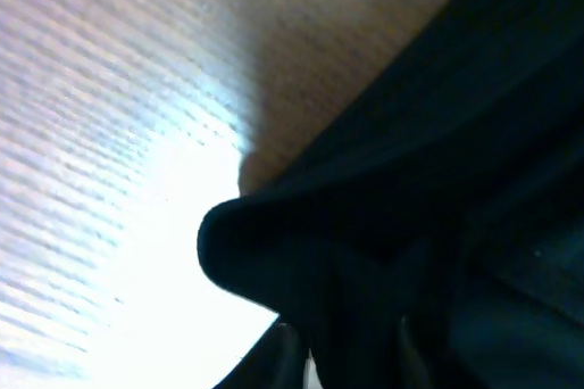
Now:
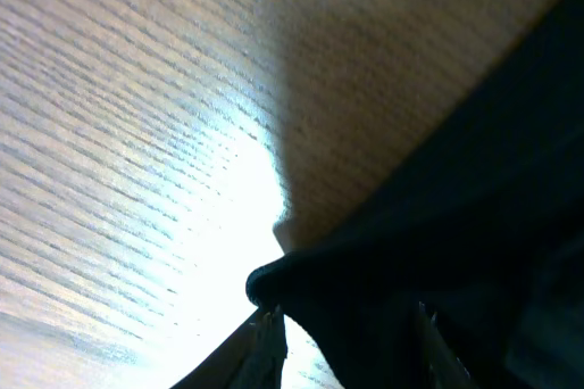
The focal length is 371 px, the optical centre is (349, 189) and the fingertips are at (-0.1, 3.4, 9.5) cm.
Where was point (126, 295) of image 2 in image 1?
[69, 307]
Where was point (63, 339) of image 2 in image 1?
[0, 357]
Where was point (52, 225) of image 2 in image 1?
out of view
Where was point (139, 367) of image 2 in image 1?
[85, 381]
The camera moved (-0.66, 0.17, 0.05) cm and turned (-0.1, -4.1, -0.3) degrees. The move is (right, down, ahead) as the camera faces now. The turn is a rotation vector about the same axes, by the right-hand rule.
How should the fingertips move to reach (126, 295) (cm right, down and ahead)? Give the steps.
In image 1: (69, 307)
Lens distortion: small, but there's too little parallax to triangulate reliably
Depth by eye ≈ 12.6 cm
Right of the camera = (x − centre x) × depth / focal length = (126 − 349) × 12.6 / 371 = -7.6 cm
Down from the camera = (y − centre y) × depth / focal length = (295 − 189) × 12.6 / 371 = 3.6 cm
Offset = (right, down, depth) − fingertips = (-7.6, 3.6, 12.6) − (-0.1, 3.4, 9.5) = (-7.5, 0.2, 3.1) cm
Between the fingers? no
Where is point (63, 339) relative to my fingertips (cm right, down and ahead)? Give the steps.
In image 1: (0, 357)
Lens distortion: small
Without the rotation = (0, 357) rotated by (0.1, 4.1, 0.3) degrees = (46, 344)
Disparity in x = 46 − 63 = -17 px
Pixels from centre = 46 − 349 = -303 px
Depth = (focal length × move right − pixels from centre × move ahead) / disparity = (371 × (-0.66) − (-303) × 0.05) / (-17) = (-244.86 − (-15.15)) / (-17) = -229.71 / (-17) = 13.5 cm
Right of the camera ≈ -10.6 cm
Down from the camera ≈ 5.6 cm
Offset = (right, down, depth) − fingertips = (-10.6, 5.6, 13.5) − (-0.1, 3.4, 9.5) = (-10.5, 2.2, 4.0) cm
Between the fingers? no
